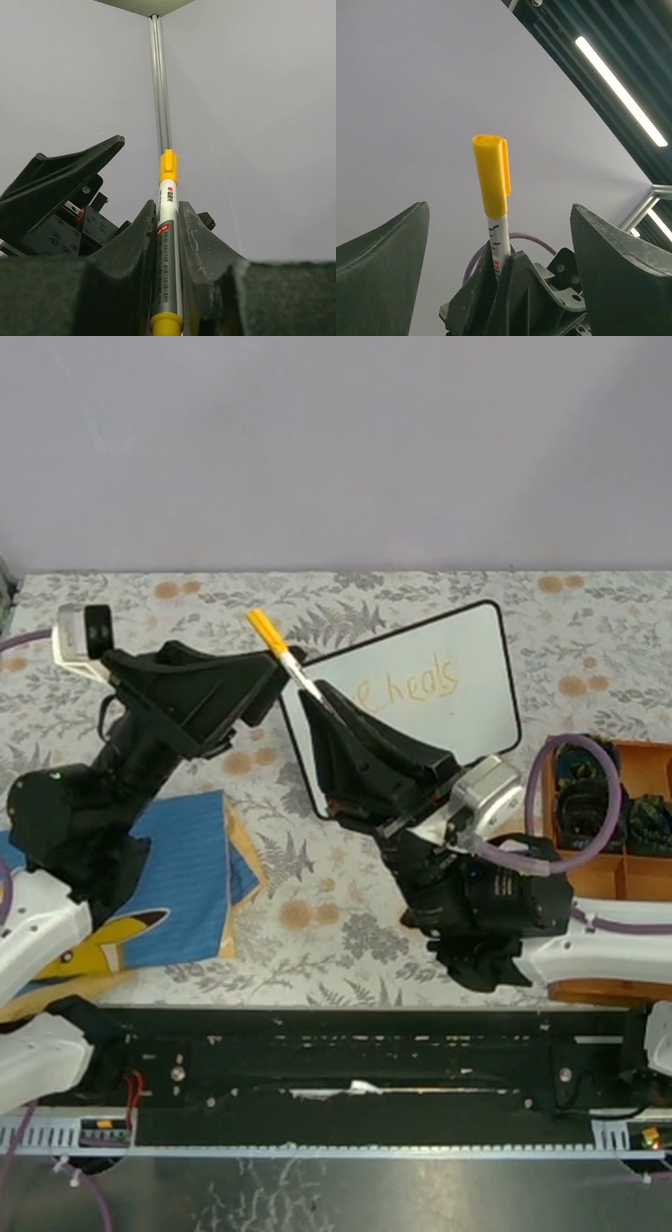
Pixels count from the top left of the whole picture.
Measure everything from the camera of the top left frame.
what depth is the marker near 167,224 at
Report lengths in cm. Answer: Approx. 13.4cm
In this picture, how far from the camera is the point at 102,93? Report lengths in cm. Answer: Approx. 79.6cm
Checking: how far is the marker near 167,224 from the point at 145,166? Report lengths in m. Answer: Approx. 0.767m
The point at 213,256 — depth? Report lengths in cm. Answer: Approx. 8.1cm
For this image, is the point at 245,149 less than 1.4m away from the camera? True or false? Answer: True
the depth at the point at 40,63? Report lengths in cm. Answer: Approx. 68.2cm
